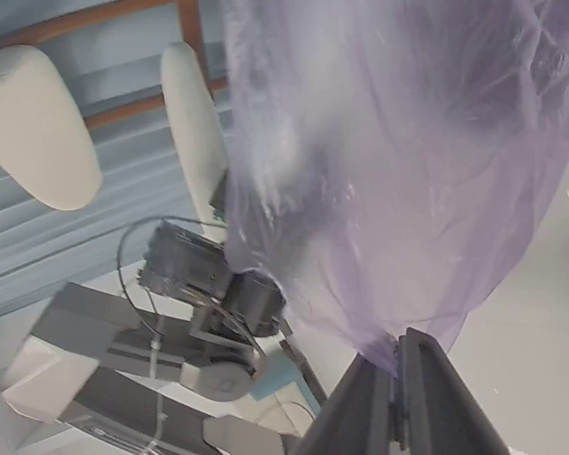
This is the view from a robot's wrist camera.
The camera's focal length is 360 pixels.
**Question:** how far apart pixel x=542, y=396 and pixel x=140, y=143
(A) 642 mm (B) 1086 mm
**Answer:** (B)

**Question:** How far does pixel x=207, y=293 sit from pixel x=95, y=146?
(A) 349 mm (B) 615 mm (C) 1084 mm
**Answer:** (B)

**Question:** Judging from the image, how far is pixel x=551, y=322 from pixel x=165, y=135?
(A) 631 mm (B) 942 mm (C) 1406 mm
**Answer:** (B)

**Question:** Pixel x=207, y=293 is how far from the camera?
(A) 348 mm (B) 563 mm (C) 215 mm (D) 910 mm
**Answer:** (A)

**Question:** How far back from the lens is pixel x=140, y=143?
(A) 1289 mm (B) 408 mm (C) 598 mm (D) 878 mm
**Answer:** (D)

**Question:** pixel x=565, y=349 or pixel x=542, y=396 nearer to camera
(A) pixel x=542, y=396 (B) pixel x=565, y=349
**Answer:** (B)

